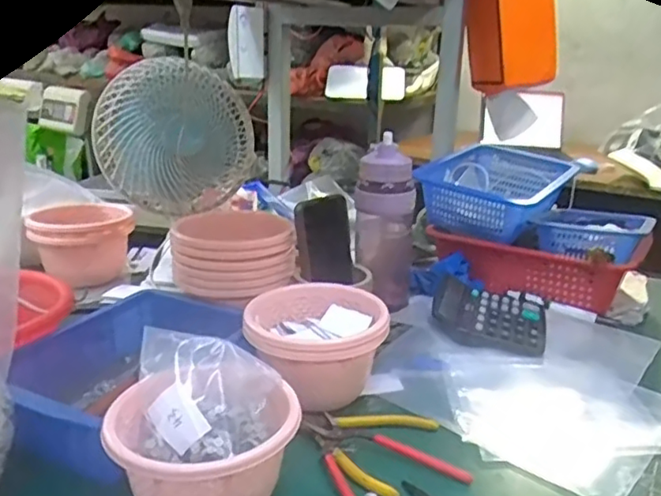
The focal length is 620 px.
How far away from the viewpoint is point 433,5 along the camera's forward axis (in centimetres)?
99.0

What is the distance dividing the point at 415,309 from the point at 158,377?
37.8 cm

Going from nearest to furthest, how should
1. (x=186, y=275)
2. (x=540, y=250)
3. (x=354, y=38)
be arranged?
(x=186, y=275), (x=540, y=250), (x=354, y=38)

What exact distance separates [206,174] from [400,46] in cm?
192.9

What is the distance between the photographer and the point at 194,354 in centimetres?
53.9

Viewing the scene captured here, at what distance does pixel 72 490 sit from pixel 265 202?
2.042ft

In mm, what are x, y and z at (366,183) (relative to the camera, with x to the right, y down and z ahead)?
(47, -84, 806)

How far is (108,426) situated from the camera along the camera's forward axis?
1.557 feet

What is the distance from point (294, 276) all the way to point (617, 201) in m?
1.532

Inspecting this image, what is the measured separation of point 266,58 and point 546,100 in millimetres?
1796

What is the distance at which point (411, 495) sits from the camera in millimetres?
530

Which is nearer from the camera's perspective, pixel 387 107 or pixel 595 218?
pixel 595 218

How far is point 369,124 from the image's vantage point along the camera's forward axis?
2.384 meters

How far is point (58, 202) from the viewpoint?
986 mm

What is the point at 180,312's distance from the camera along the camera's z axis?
0.766m

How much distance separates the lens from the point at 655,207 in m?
1.971

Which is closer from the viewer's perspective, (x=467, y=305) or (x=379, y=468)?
(x=379, y=468)

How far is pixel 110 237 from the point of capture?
93.3cm

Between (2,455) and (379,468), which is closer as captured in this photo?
(2,455)

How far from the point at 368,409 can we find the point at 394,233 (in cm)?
26.2

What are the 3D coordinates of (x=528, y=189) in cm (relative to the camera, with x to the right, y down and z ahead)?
(35.6, -10.6, 109.2)

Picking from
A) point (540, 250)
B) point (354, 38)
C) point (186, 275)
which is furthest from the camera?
point (354, 38)

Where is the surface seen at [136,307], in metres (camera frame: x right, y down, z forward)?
(-0.238, 0.073, 0.766)
